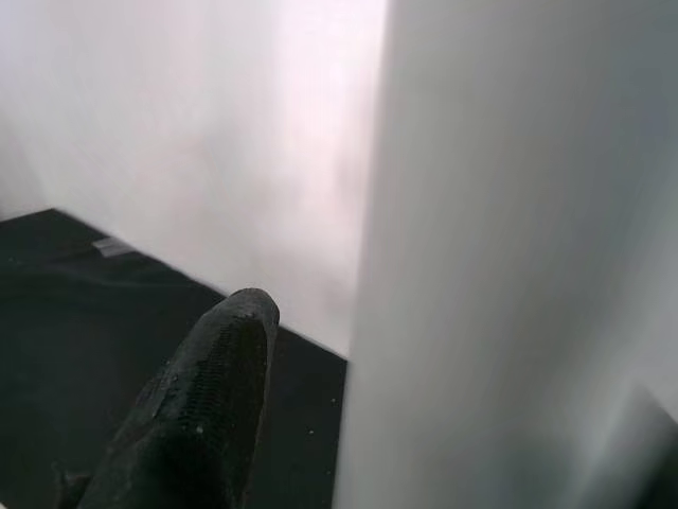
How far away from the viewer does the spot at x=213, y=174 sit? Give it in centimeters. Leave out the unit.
45.4
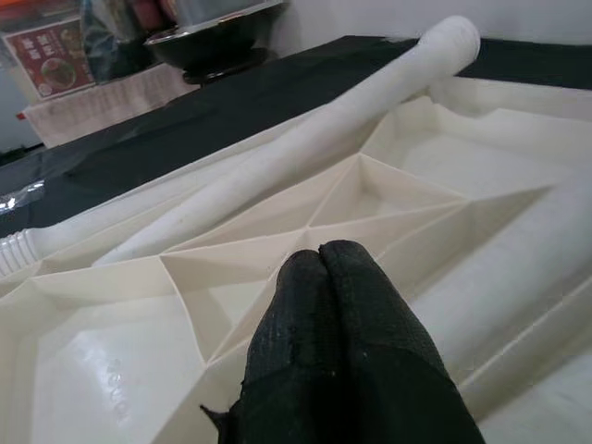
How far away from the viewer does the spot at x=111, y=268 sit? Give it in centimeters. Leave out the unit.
23.4
